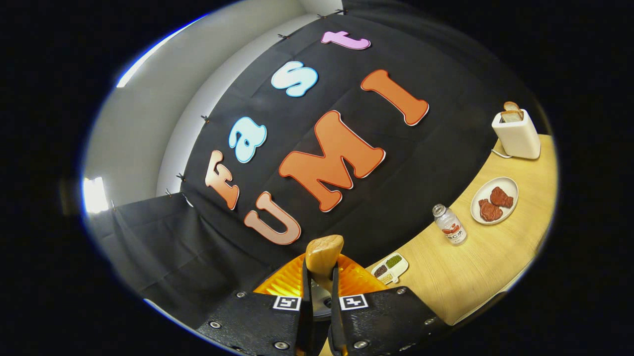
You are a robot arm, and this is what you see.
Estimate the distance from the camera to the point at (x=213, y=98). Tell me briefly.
796 mm from the camera.

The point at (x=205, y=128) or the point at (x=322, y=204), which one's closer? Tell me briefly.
Closer: the point at (x=322, y=204)

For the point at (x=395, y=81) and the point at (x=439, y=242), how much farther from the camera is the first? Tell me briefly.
Estimated 80 mm.

